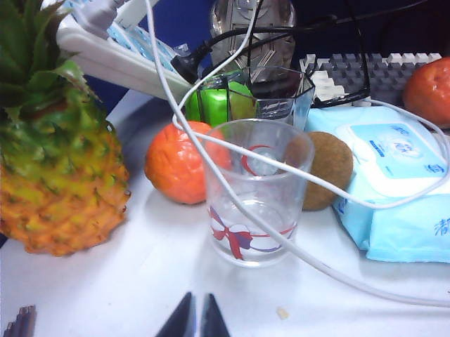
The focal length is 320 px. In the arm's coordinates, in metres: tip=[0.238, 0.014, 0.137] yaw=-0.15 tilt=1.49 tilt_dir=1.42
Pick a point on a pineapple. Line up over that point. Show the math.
Pineapple: pixel (56, 154)
Where the gripper would land: below the picture
Gap right in the picture ≈ -0.105 m
Gap up in the picture ≈ 0.118 m
Picture right, in the arm's axes = (cos(yaw), sin(yaw)) = (cos(-0.15), sin(-0.15)) = (0.989, -0.149)
Picture up, in the arm's axes = (-sin(yaw), cos(yaw)) = (0.149, 0.989)
Move = gap right · picture right + gap up · picture up = -0.105 · (0.989, -0.149) + 0.118 · (0.149, 0.989) = (-0.086, 0.132) m
Target = tip + move = (0.238, 0.014) + (-0.086, 0.132) = (0.152, 0.146) m
Length of the move = √((-0.086)² + 0.132²) = 0.158 m
Lined up before moving (within 0.02 m)? 0.158 ≥ 0.02, so no
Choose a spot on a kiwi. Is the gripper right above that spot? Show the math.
Kiwi: pixel (327, 168)
Where the gripper would land: below the picture
Gap right in the picture ≈ 0.084 m
Gap up in the picture ≈ 0.161 m
Picture right, in the arm's axes = (cos(yaw), sin(yaw)) = (cos(-0.15), sin(-0.15)) = (0.989, -0.149)
Picture up, in the arm's axes = (-sin(yaw), cos(yaw)) = (0.149, 0.989)
Move = gap right · picture right + gap up · picture up = 0.084 · (0.989, -0.149) + 0.161 · (0.149, 0.989) = (0.107, 0.147) m
Target = tip + move = (0.238, 0.014) + (0.107, 0.147) = (0.345, 0.161) m
Length of the move = √(0.107² + 0.147²) = 0.182 m
Lined up (within 0.02 m)? 0.182 ≥ 0.02, so no
